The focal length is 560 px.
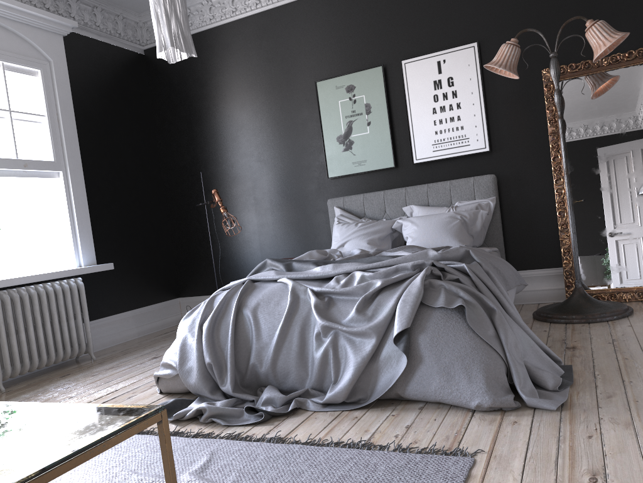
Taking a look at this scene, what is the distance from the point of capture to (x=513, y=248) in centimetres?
548

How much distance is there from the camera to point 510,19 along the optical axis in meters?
5.29

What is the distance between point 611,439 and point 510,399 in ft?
1.67

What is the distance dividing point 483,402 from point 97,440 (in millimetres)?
1919

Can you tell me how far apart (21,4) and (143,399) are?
156 inches

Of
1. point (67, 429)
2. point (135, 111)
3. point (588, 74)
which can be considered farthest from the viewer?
point (135, 111)

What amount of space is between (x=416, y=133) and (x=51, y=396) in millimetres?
4088

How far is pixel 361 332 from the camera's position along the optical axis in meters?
3.09

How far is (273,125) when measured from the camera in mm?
6440

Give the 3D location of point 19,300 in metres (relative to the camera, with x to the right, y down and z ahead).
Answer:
(-2.59, 0.41, 4.78)

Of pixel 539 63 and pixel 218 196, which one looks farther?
pixel 218 196

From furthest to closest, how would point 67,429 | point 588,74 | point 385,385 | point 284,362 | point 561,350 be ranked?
1. point 588,74
2. point 561,350
3. point 284,362
4. point 385,385
5. point 67,429

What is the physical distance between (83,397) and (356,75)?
4065 millimetres

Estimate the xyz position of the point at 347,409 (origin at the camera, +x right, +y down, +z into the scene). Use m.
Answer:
(0.14, 0.85, 3.03)

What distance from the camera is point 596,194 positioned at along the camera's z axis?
16.5ft

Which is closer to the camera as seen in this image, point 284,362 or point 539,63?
point 284,362

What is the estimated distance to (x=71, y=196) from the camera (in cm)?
571

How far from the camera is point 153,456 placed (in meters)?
2.72

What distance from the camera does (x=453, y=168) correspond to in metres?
5.65

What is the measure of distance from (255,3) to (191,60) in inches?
42.7

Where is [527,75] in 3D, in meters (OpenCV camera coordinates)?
(1.96, -1.67, 5.28)

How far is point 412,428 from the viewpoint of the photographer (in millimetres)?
2661

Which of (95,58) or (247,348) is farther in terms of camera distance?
(95,58)
